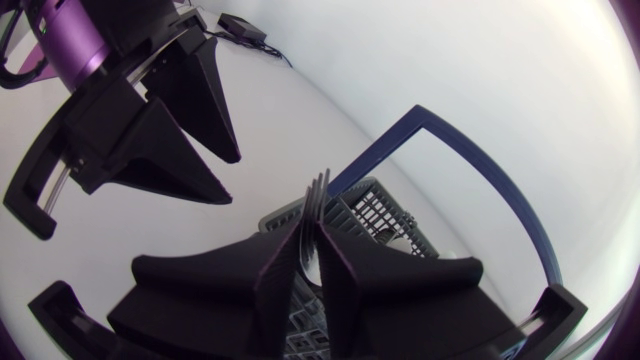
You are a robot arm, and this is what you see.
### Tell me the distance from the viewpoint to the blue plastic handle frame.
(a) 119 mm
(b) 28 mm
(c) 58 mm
(a) 119 mm

